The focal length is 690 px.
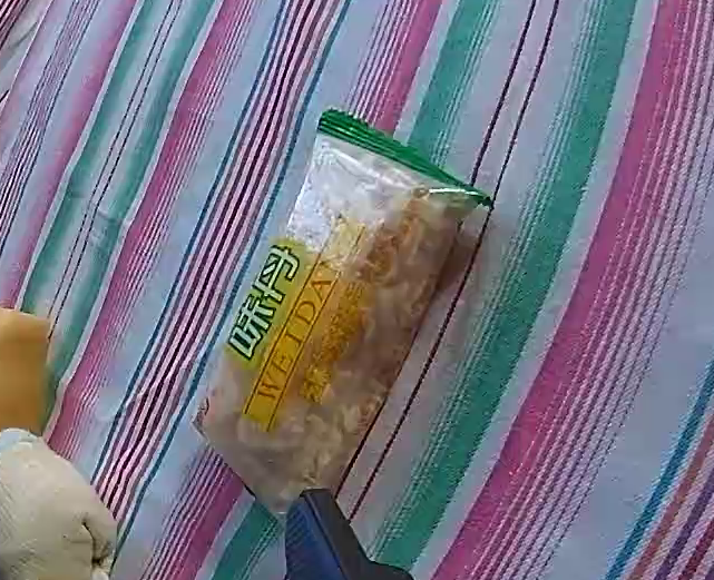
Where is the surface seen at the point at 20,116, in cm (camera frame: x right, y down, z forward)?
(-19.2, -10.6, 35.7)

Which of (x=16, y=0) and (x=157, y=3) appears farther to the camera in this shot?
(x=16, y=0)

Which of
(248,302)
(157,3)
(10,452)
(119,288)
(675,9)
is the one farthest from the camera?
(157,3)

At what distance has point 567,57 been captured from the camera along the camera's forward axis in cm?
17.1

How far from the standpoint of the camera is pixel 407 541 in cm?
16.7

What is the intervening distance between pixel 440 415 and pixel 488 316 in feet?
0.089

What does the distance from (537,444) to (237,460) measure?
0.082 metres

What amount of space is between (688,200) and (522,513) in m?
0.080

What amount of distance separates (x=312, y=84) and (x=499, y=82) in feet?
0.232

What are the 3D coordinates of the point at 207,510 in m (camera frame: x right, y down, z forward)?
(-0.046, 0.072, 0.210)

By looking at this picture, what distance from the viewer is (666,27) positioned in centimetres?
15.4

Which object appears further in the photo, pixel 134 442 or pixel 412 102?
pixel 134 442

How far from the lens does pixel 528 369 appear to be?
161 millimetres

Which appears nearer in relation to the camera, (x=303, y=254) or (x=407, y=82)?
(x=303, y=254)

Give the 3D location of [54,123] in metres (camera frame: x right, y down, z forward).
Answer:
(-0.157, -0.092, 0.331)

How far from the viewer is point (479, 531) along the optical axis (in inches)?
6.16

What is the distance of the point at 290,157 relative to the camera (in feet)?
0.742

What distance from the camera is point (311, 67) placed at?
22.7cm

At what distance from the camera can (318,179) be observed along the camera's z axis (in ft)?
0.619

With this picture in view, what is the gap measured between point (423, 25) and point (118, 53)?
0.176 meters

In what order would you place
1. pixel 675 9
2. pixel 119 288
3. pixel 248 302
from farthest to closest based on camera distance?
pixel 119 288
pixel 248 302
pixel 675 9

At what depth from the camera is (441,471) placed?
167 mm

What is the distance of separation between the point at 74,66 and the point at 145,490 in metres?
0.232
